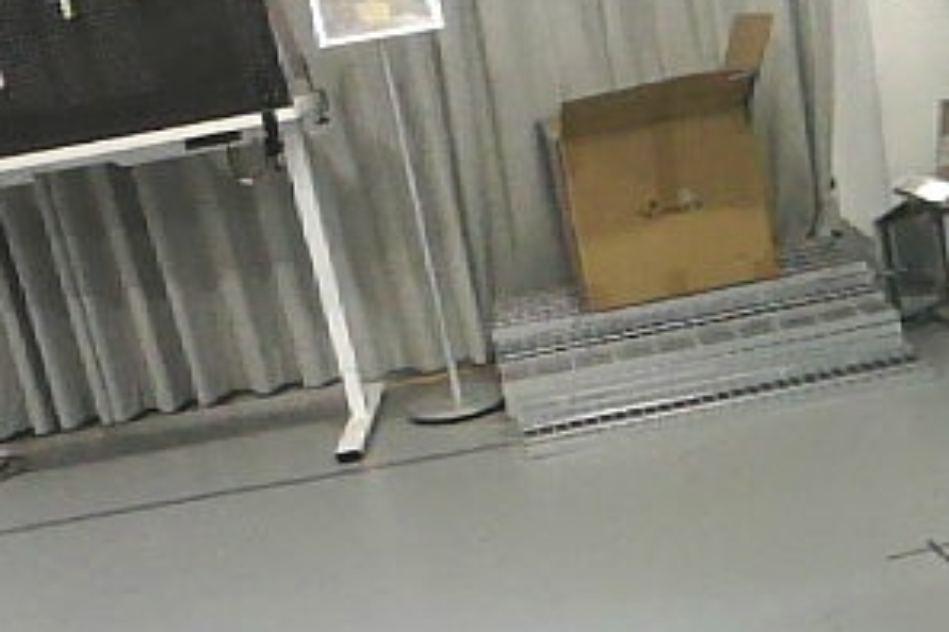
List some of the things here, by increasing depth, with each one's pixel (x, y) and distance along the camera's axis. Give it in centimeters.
metal grate panel: [567, 368], 370.2 cm
large cardboard box: [666, 186], 381.4 cm

